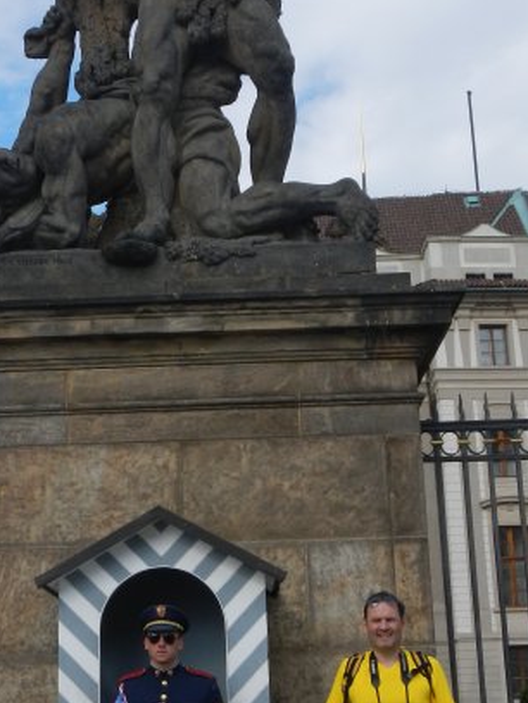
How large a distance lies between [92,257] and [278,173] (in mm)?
1432

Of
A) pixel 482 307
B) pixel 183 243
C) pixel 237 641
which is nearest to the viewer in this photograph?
pixel 237 641

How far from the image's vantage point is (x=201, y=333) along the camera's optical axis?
598cm

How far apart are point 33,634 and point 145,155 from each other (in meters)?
2.82

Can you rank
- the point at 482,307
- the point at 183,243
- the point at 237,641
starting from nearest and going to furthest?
the point at 237,641 < the point at 183,243 < the point at 482,307

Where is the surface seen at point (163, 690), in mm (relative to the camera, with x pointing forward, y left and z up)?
(4770, 435, -1460)

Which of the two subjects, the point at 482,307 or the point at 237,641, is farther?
the point at 482,307

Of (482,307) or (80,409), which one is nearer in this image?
(80,409)

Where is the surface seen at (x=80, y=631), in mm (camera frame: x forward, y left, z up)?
(5104, 846, -1290)

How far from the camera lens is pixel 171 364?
19.8 ft

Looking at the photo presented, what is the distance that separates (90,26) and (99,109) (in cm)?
87

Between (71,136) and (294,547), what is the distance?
277cm

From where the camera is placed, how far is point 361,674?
4.60 m

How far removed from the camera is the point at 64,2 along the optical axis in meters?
7.49

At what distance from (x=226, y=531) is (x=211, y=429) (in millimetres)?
548

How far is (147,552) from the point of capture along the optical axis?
5.19 metres

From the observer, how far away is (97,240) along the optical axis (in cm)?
691

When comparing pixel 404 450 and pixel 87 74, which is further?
pixel 87 74

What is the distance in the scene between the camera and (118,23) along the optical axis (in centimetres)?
740

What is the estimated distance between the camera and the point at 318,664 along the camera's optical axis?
18.3ft

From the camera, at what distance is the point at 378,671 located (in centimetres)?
457

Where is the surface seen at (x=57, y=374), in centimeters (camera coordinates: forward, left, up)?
(602, 110, -13)

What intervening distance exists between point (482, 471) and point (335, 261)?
69.1 ft
